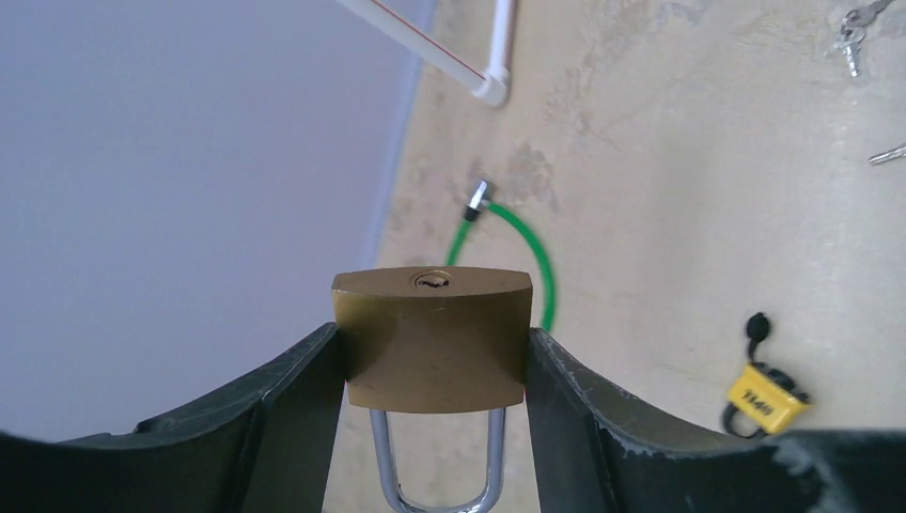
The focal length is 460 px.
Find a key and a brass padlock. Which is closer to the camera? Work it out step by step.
Key: at (850, 36), depth ≈ 37.9 cm
Brass padlock: at (432, 321), depth ≈ 12.5 cm
Comparison: 12.5 < 37.9
Answer: brass padlock
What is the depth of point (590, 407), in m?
0.083
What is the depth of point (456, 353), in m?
0.128
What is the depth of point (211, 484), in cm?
6.3
